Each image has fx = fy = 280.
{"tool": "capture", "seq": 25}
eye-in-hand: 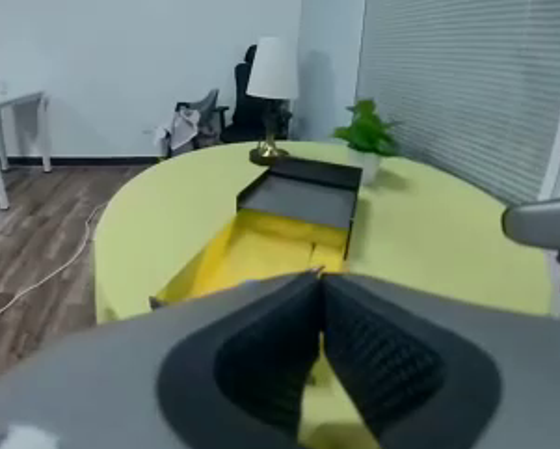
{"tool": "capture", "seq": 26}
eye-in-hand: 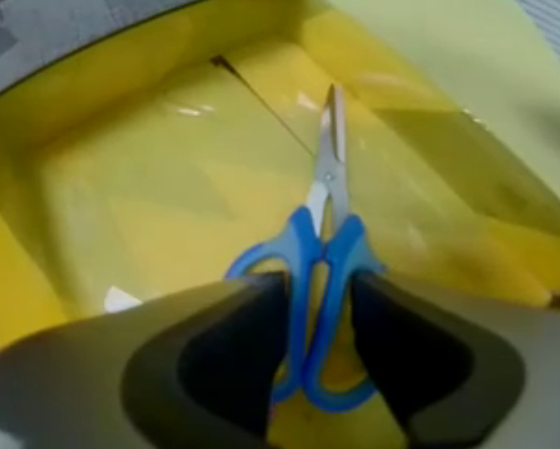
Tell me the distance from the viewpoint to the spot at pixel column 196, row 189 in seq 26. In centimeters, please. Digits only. 13.6
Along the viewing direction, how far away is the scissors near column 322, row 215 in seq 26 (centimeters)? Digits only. 13.7
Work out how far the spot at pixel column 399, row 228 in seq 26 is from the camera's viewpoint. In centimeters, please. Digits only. 13.2
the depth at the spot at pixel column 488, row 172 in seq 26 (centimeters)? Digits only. 11.4
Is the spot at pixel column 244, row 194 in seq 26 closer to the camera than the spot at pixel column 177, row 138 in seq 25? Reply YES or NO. YES
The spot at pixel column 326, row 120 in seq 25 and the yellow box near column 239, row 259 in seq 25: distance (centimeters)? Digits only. 160.3
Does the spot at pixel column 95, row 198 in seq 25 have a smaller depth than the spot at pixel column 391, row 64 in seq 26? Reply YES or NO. NO
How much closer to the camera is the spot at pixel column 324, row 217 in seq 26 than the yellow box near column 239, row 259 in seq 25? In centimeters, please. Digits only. 32.4
